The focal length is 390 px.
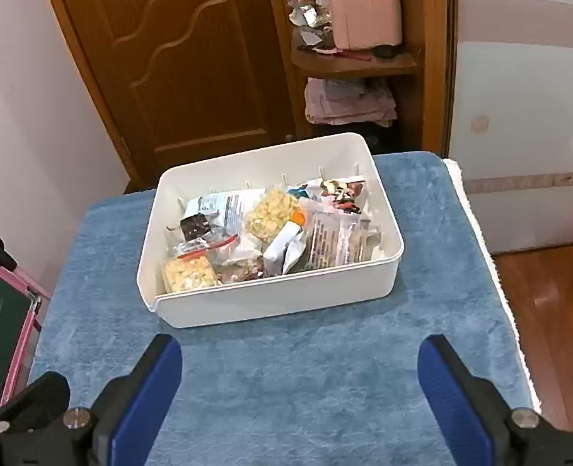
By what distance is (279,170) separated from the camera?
1.968 ft

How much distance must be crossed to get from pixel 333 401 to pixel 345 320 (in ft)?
0.339

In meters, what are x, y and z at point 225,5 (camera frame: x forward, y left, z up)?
(1.227, 0.228, 0.834)

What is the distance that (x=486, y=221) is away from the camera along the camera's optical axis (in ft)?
3.660

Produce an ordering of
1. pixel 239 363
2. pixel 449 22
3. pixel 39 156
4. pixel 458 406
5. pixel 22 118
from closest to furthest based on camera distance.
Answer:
pixel 458 406 → pixel 239 363 → pixel 449 22 → pixel 22 118 → pixel 39 156

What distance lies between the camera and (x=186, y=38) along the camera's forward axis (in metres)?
1.329

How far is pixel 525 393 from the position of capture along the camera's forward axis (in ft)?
1.119

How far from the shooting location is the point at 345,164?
596 mm

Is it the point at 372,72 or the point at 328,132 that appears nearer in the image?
the point at 372,72

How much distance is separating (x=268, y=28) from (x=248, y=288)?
120.5 cm

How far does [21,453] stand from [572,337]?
1.372 m

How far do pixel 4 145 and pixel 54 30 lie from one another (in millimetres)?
565

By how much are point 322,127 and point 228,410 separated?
973 mm

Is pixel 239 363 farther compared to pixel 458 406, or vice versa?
pixel 239 363

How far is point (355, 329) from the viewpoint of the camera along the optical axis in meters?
0.441

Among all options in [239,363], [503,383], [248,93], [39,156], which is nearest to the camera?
[503,383]

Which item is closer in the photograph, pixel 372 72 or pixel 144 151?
pixel 372 72

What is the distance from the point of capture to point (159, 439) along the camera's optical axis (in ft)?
1.266

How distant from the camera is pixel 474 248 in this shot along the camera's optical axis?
1.587ft

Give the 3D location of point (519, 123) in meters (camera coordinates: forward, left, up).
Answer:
(0.843, -0.605, 0.286)

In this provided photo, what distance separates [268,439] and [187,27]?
4.629 ft

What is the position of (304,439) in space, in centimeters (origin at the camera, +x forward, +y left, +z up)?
(36.3, -1.7, -21.6)

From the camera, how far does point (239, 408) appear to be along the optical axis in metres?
0.399
